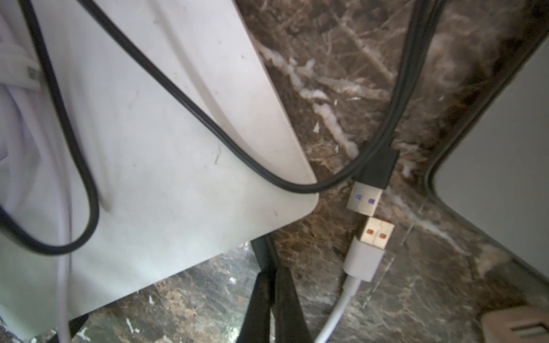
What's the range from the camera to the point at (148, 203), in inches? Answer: 3.6 inches
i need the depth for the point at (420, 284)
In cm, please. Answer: 9.3 centimeters
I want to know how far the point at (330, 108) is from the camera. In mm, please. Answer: 84 millimeters
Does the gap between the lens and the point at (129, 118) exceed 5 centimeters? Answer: yes
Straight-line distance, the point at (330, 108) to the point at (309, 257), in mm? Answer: 68 millimeters
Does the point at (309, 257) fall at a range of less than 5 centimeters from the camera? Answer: no
